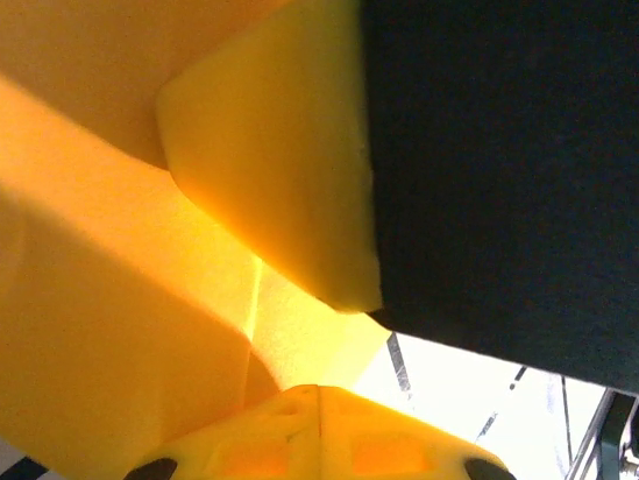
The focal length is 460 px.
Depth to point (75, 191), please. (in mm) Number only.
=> 60
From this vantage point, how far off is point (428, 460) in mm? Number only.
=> 65
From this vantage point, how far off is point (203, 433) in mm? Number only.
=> 71
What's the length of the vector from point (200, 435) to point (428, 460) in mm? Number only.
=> 34
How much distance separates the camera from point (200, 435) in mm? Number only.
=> 70
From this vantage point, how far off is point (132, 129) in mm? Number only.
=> 64
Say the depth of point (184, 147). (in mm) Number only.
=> 61
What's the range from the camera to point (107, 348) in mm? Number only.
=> 66
